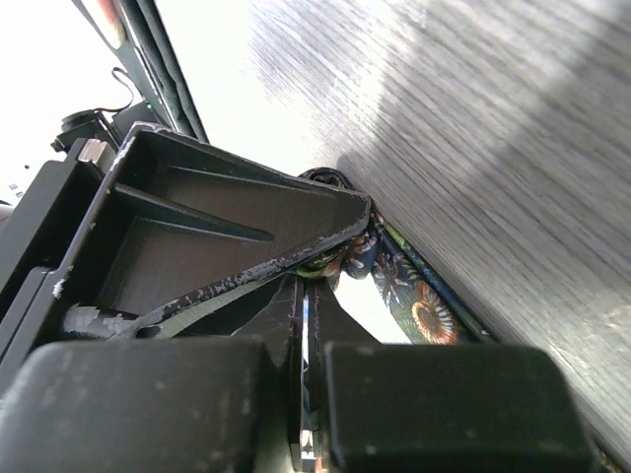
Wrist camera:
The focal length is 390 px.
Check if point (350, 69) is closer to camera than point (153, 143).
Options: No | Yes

Yes

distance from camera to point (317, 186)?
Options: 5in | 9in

5in

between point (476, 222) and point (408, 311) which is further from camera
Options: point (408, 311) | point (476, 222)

point (408, 311)

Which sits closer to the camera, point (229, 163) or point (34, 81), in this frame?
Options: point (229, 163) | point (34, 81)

point (229, 163)

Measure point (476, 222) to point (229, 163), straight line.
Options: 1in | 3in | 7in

3in

